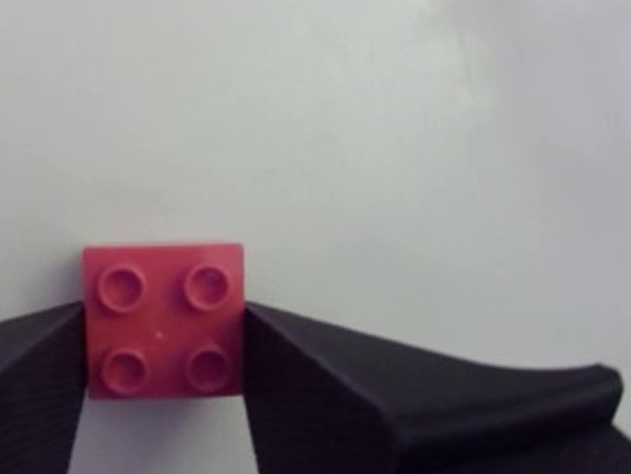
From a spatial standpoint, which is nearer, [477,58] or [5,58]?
[5,58]

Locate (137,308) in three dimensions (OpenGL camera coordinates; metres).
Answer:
(-0.033, -0.014, -0.093)

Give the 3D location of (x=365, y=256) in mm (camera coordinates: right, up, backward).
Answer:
(13, -5, -131)

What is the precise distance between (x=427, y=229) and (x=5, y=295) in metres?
0.107

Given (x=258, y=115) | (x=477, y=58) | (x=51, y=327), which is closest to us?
(x=51, y=327)

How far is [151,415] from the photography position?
11.4 cm

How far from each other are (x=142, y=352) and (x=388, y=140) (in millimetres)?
80

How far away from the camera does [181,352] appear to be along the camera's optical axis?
0.312ft

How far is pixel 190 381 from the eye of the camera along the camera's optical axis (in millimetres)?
94

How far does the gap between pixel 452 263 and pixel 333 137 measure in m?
0.048

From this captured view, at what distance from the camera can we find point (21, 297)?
0.104 metres

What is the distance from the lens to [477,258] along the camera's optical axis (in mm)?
143

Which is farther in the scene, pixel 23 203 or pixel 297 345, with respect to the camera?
pixel 23 203

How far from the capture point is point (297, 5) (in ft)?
0.408

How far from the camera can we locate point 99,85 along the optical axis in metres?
0.108

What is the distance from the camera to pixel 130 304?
9.1 cm

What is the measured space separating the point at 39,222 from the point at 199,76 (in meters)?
0.051

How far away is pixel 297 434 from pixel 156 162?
0.071m

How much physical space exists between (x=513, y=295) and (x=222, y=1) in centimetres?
11.6

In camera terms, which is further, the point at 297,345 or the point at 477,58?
the point at 477,58

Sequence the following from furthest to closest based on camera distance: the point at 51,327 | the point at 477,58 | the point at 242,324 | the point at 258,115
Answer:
the point at 477,58 > the point at 258,115 > the point at 242,324 > the point at 51,327

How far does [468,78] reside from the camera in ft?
0.465

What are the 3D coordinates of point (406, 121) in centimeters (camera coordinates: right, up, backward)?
(2.5, 2.9, -13.5)
